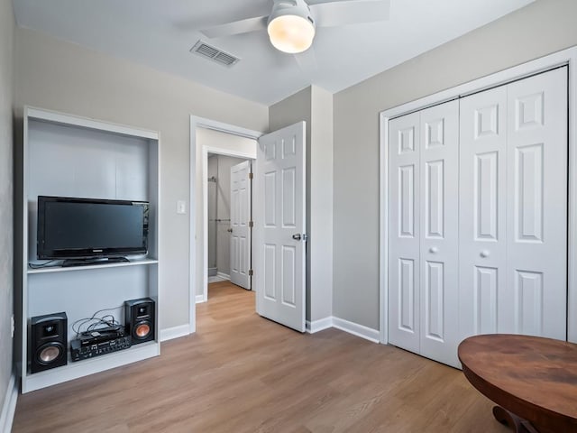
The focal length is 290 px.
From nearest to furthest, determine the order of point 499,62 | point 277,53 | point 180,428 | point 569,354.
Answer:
point 569,354 → point 180,428 → point 499,62 → point 277,53

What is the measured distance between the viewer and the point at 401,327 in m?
2.56

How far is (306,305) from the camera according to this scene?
9.99ft

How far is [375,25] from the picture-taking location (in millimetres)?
2074

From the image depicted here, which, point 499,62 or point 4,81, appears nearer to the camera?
point 4,81

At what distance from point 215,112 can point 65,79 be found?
1.29m

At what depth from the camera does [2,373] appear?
150cm

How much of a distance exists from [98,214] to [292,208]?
5.63 feet

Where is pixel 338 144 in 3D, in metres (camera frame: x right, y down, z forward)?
(0.54, -0.78, 3.13)

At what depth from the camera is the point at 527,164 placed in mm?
1878

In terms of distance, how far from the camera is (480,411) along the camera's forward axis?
1.71 m

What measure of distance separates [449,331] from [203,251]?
310 centimetres

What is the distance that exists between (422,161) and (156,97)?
2471mm

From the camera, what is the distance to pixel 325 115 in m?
3.12

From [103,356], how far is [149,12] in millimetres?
2475

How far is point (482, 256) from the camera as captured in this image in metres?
2.08

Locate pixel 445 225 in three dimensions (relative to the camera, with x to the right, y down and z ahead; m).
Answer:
(1.24, 0.07, 2.28)

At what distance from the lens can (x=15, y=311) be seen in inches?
80.1

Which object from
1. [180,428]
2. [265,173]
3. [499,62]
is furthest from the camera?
[265,173]

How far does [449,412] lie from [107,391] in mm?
2152

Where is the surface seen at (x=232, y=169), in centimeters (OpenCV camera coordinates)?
(-102, -86, 523)
